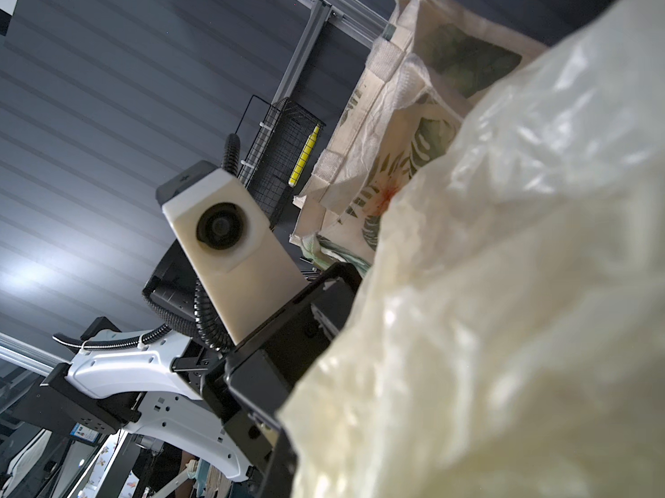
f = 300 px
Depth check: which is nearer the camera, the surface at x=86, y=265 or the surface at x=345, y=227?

In the depth comparison of the surface at x=86, y=265 and the surface at x=345, y=227, the closer one is the surface at x=345, y=227.

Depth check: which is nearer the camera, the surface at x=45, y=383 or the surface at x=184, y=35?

In the depth comparison of the surface at x=45, y=383 and the surface at x=184, y=35, the closer one is the surface at x=45, y=383.

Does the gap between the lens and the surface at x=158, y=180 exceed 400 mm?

yes

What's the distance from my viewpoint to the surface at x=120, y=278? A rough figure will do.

From the viewpoint of this photo, the surface at x=120, y=278 is 705 mm away.

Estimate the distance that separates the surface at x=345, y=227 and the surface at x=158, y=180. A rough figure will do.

Measured in 3D, the distance from the surface at x=345, y=227 to the surface at x=158, y=180 is 624 mm.

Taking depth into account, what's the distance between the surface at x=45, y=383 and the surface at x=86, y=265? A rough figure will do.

The distance from the surface at x=45, y=383 to the surface at x=86, y=265 is 472 mm.

